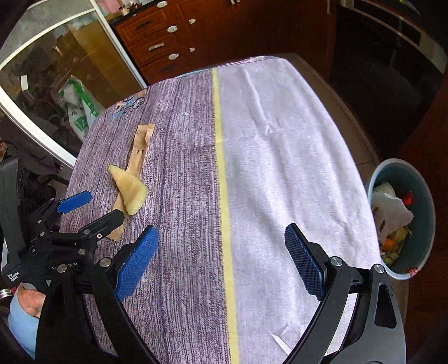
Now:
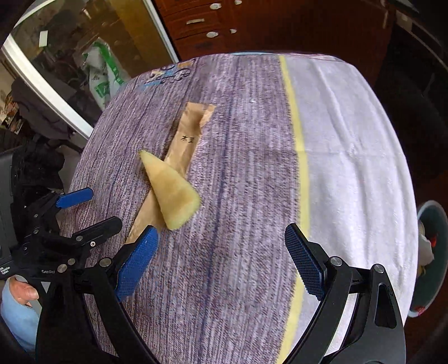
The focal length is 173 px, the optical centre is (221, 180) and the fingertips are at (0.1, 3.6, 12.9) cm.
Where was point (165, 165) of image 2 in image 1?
[125, 173]
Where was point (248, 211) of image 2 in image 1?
[181, 193]
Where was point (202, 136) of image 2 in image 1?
[149, 148]
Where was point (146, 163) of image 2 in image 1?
[113, 174]
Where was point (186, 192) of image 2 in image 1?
[138, 187]
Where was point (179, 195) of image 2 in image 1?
[134, 190]
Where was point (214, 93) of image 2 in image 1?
[158, 114]
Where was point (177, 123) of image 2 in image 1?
[133, 142]
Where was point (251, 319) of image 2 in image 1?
[193, 280]
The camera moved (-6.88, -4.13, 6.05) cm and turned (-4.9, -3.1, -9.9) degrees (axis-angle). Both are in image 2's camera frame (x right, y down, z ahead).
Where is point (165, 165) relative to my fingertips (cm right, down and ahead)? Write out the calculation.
In image 1: (125, 173)
Lens distortion: too large to triangulate
Depth ≈ 19.5 cm
Right of the camera ≈ -6.5 cm
Down from the camera ≈ -1.8 cm
Offset = (right, down, depth) − fingertips = (-6.5, -1.8, 19.5) − (0.1, 3.6, 12.9) = (-6.6, -5.4, 6.6) cm
If I closed now, would that point be between the fingertips? no
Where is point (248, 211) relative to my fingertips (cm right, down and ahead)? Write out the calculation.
In image 1: (181, 193)
Lens distortion: small
With the camera's turn undone = (181, 193) rotated by (4.9, 3.1, 9.9) degrees = (190, 172)
Parallax in x = 190 − 248 = -58 px
Pixels from centre = 190 − 221 = -31 px
Depth = (focal length × move right − pixels from centre × move ahead) / parallax = (173 × (-6.88) − (-31) × 6.05) / (-58) = (-1190.24 − (-187.55)) / (-58) = -1002.69 / (-58) = 17.3 cm
Right of the camera = (x − centre x) × depth / focal length = (248 − 221) × 17.3 / 173 = 2.7 cm
Down from the camera = (y − centre y) × depth / focal length = (211 − 180) × 17.3 / 173 = 3.1 cm
Offset = (right, down, depth) − fingertips = (2.7, 3.1, 17.3) − (0.1, 3.6, 12.9) = (2.6, -0.5, 4.4) cm
If I closed now, would that point be between the fingertips? no
